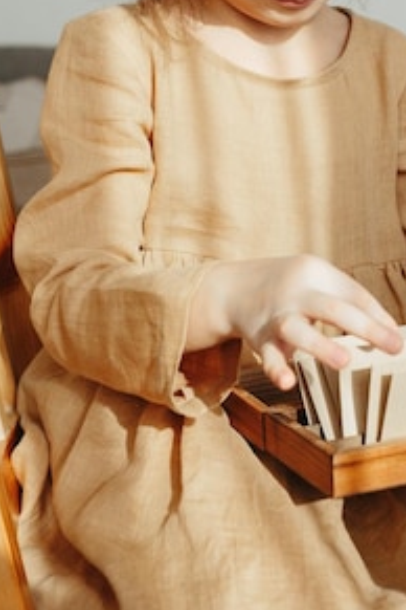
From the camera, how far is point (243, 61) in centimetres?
99

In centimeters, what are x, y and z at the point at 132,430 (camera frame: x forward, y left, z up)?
(80, 5, -8)

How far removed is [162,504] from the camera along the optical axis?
0.74m

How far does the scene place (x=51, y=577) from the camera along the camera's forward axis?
29.6 inches

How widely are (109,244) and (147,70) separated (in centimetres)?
16

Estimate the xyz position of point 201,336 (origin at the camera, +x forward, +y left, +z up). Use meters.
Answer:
(0.75, 0.00, -0.02)

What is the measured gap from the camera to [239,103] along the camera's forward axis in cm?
97

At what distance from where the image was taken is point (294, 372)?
2.37 ft

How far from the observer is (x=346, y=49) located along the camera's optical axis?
104cm

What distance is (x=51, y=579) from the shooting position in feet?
2.46

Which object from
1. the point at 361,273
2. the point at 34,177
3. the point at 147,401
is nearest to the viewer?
the point at 147,401

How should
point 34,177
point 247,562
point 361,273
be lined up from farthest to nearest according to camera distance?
point 34,177, point 361,273, point 247,562

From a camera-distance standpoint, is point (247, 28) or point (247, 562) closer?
point (247, 562)

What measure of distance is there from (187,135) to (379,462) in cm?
36

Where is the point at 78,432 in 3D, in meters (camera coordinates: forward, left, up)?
(0.83, 0.08, -0.09)

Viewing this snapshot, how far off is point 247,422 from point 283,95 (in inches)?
12.5

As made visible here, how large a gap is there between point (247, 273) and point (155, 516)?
15cm

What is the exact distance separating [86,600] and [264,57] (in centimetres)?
49

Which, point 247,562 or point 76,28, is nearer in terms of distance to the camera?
point 247,562

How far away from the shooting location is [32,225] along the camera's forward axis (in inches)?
35.7

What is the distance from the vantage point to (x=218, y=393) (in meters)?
0.79

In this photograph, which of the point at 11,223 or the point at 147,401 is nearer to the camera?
the point at 147,401

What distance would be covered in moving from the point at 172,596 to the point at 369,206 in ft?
1.46
